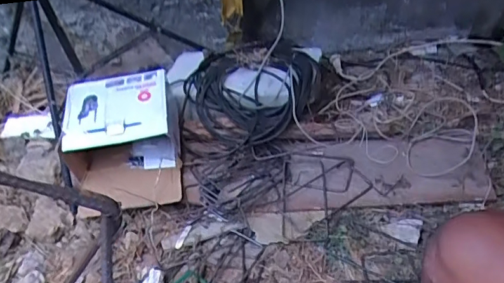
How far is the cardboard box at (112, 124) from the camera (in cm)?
97.2
